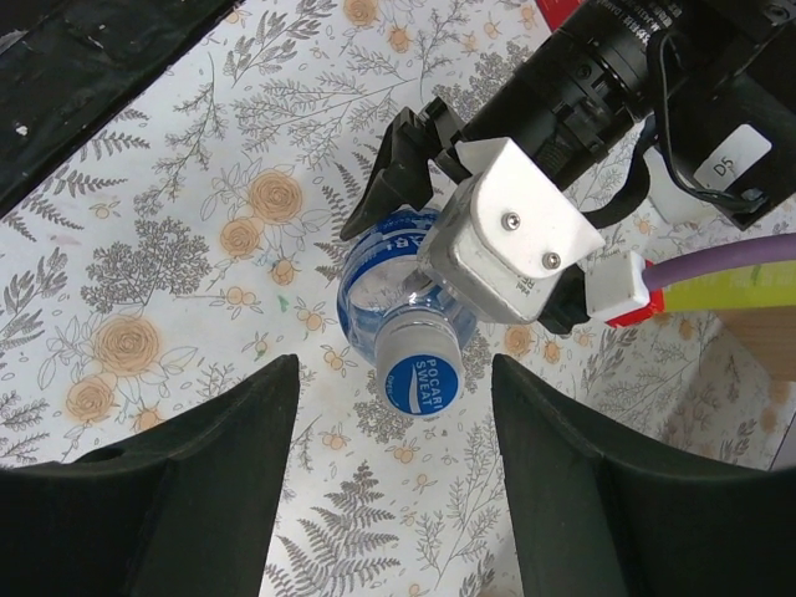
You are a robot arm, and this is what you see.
From where the picture was taken, the bottle near (402, 322) is about 17 centimeters away.
The depth of the label near (744, 148) is 17 centimeters.
